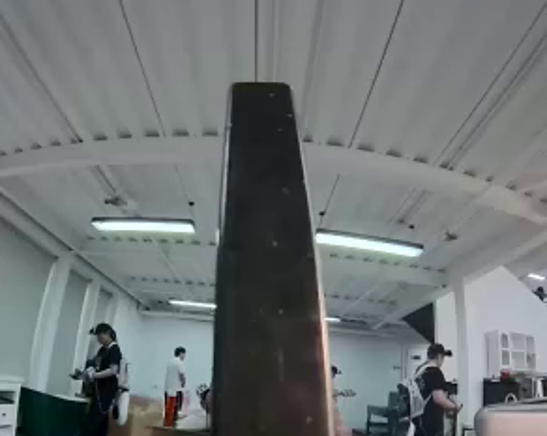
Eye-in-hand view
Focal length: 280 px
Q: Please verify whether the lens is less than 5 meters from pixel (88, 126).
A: yes
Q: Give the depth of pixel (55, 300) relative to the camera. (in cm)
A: approximately 323.8 centimeters
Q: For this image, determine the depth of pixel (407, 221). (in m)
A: approximately 3.003 meters
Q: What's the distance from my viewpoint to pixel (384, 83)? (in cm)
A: approximately 183.1 centimeters
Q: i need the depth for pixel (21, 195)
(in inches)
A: approximately 104.8 inches
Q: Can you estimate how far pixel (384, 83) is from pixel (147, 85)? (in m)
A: approximately 1.524 meters
